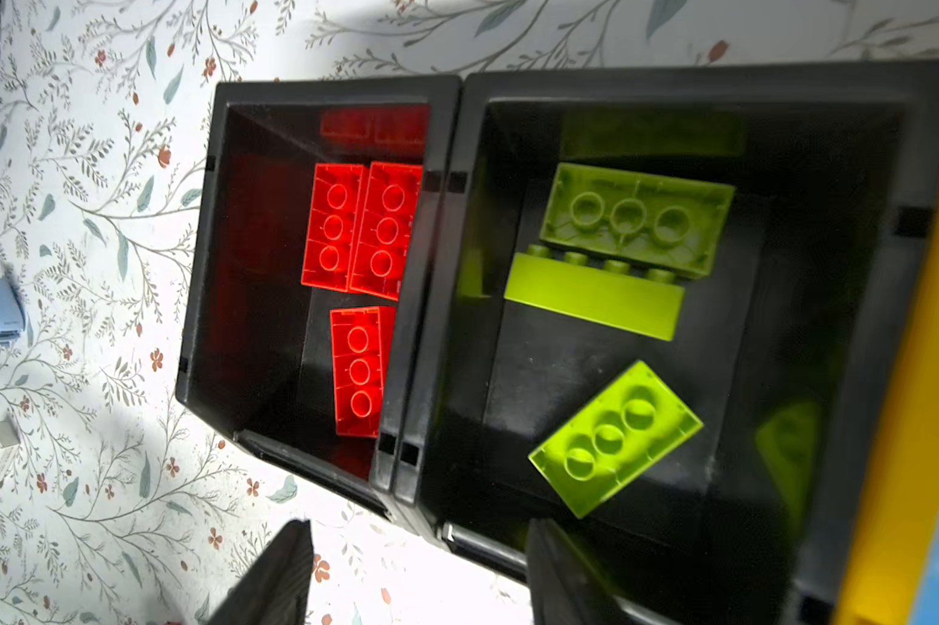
Q1. How far forward, along the gripper's axis, is the red lego at pixel (395, 180) from the tips of the jaws? Measure in millimeters.
A1. Close to 152 mm.

Q2. Find the gripper displacement, left-right and up-down in the camera view, that aligns it with the black bin at pixel (830, 140). Measure in millimeters.
A2. Jog 113 mm to the right and 78 mm up.

Q3. How much approach distance remains between the fingertips and the black bin at pixel (830, 140)? Measure in millimeters.
A3. 60 mm forward.

Q4. The green brick at pixel (636, 419) closer than 56 mm to the fingertips? (yes/no)
A4. no

Q5. how far left right up down to get on the red lego at pixel (395, 180)
Measure in millimeters.
A5. Jog 17 mm to the left and 52 mm up.

